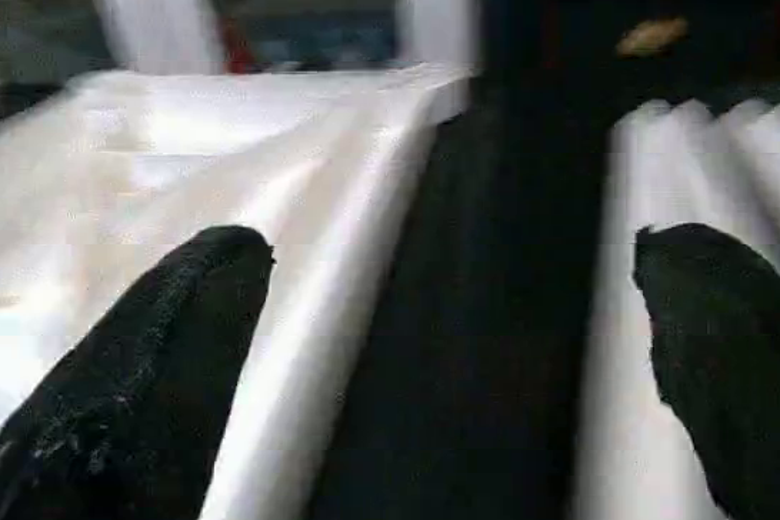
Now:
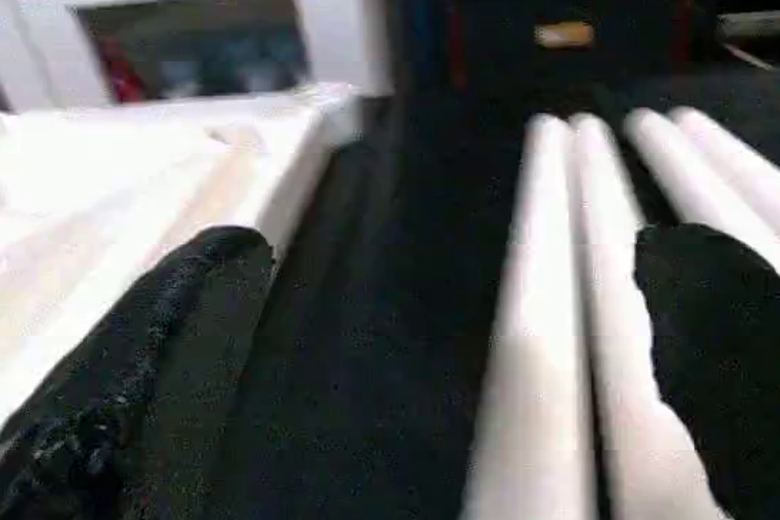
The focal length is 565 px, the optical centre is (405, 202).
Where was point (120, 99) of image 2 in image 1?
[234, 68]
